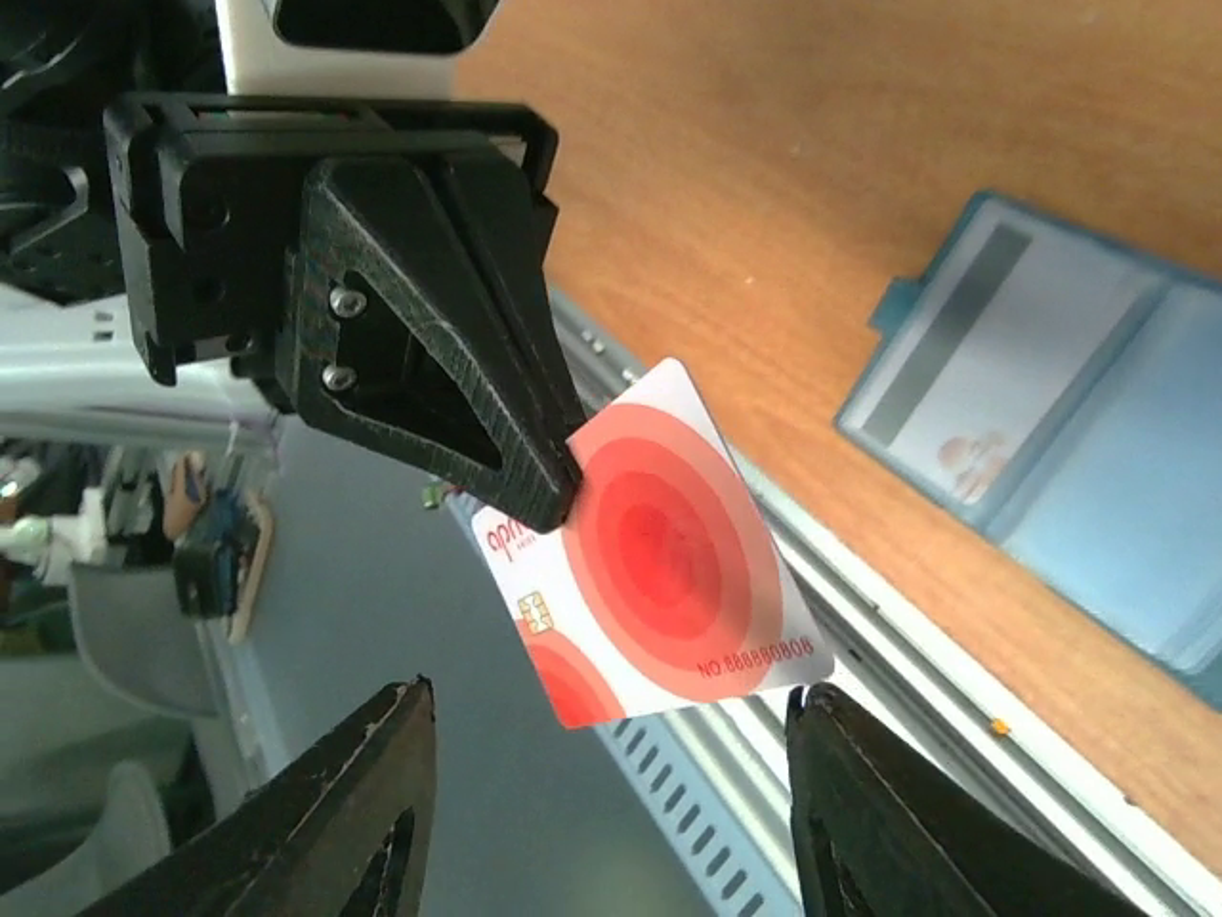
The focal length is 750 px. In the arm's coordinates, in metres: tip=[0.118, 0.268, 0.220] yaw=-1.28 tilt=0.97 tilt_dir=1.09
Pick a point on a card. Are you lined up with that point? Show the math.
Card: pixel (659, 602)
Spot straight below the gripper: (775, 689)
Offset right in the picture ≈ -0.023 m
Offset up in the picture ≈ 0.013 m
Picture right, in the arm's axes = (cos(yaw), sin(yaw)) = (cos(-1.28), sin(-1.28)) = (0.287, -0.958)
Picture up, in the arm's axes = (-sin(yaw), cos(yaw)) = (0.958, 0.287)
Move = offset right × picture right + offset up × picture up = -0.023 × (0.287, -0.958) + 0.013 × (0.958, 0.287) = (0.006, 0.026) m
Target = tip + move = (0.118, 0.268) + (0.006, 0.026) = (0.124, 0.294) m
Distance to move = √(0.006² + 0.026²) = 0.027 m
Lined up (within 0.02 m)? 0.027 ≥ 0.02, so no
